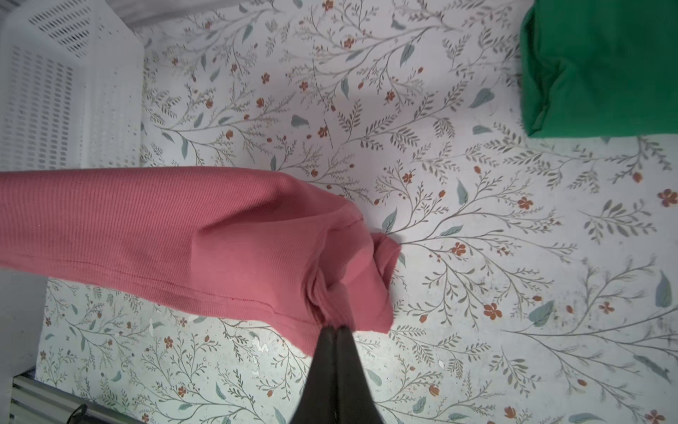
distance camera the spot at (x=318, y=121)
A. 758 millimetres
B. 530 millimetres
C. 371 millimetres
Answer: C.
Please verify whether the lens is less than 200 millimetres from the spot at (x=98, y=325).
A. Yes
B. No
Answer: B.
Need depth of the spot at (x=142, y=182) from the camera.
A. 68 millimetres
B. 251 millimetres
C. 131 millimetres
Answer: C.
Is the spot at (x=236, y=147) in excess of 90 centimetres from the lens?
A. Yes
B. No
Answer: B.
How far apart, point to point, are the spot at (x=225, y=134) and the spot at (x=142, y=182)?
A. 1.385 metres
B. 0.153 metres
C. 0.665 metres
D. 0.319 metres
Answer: D.
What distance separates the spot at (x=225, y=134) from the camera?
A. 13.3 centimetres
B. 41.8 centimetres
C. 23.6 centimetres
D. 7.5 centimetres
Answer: B.
